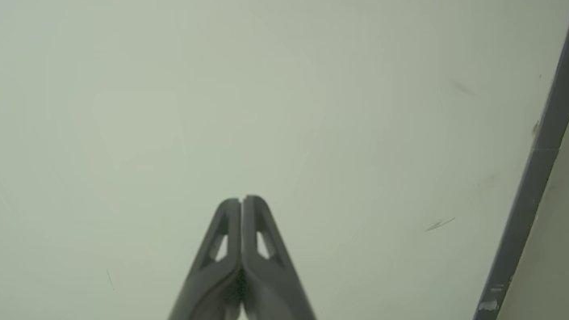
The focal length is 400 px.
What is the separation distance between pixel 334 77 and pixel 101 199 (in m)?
0.495

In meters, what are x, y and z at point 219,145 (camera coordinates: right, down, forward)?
(-0.119, -0.028, 0.751)

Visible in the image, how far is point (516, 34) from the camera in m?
0.732

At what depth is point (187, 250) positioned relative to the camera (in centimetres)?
80.2

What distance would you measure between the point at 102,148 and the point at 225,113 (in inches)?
9.58

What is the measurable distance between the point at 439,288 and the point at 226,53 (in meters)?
0.654

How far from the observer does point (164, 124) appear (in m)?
0.733

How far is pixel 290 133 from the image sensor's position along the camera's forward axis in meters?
0.757

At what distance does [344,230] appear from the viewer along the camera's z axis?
0.818m

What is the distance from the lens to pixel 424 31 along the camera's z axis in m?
0.728

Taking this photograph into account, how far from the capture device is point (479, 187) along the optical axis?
0.813 meters

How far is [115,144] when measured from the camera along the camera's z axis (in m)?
0.734

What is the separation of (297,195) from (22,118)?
54.1cm

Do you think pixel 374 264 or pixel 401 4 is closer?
pixel 401 4

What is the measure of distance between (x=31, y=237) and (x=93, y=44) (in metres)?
0.423

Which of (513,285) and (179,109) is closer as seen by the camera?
(179,109)

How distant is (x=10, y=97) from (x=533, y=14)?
89.2 cm

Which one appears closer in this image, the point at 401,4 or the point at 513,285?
the point at 401,4

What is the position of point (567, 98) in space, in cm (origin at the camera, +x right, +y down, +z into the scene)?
(48.8, -10.0, 78.3)

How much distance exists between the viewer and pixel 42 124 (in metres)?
0.713

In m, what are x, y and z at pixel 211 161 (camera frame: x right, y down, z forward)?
(-0.138, 0.002, 0.757)
